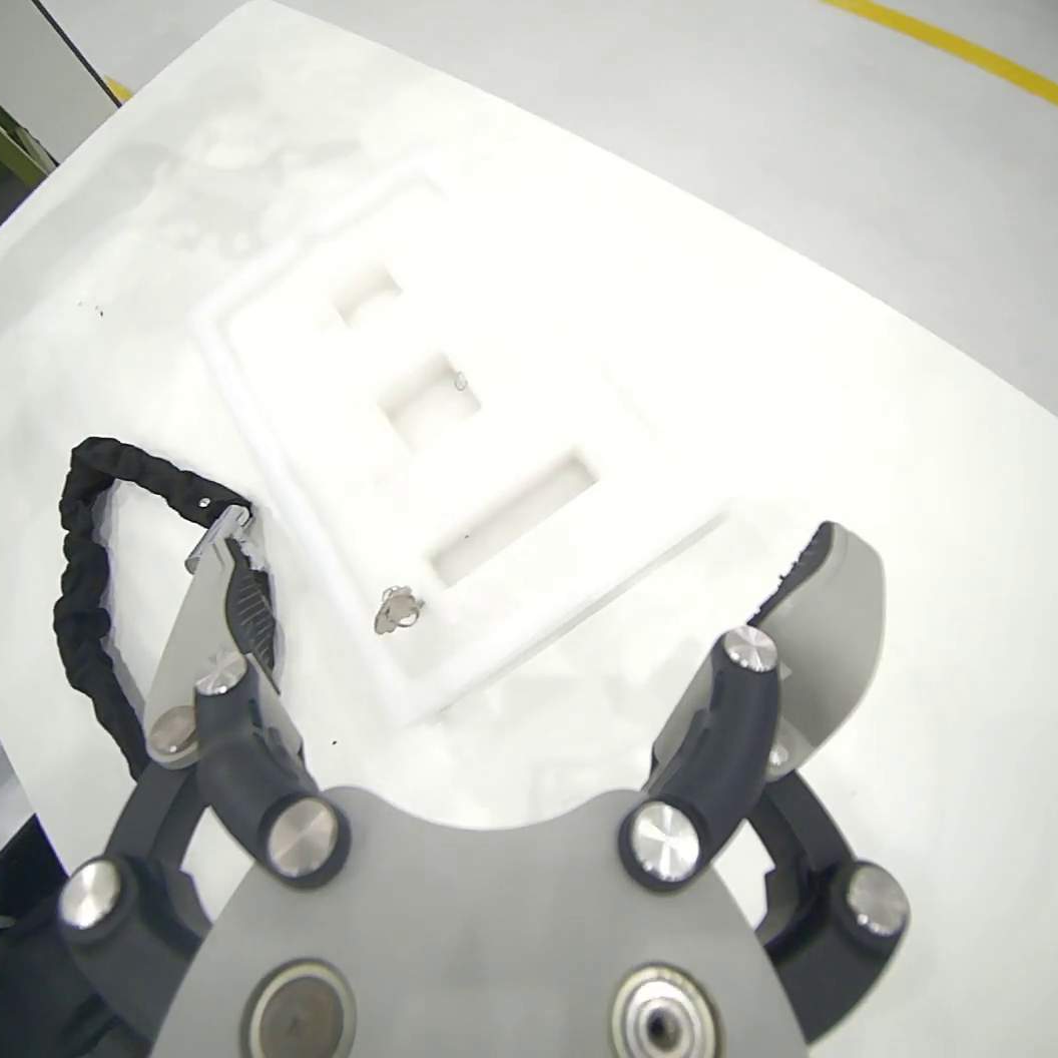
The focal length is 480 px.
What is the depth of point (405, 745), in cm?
26.5
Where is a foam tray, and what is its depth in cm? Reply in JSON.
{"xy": [301, 291], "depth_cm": 31.3}
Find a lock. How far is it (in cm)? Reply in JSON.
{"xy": [74, 611], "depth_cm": 29.5}
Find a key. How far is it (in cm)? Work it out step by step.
Location: (395, 611)
Edges: (392, 633), (407, 586)
Size in pixels = sqrt((407 - 392)^2 + (633 - 586)^2) = 49 px
Real size: about 2.4 cm
Distance = focal length * real size / size in pixels = 480 * 2.4 / 49 = 23.5 cm
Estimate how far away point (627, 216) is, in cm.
31.2
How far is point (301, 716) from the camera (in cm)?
27.9
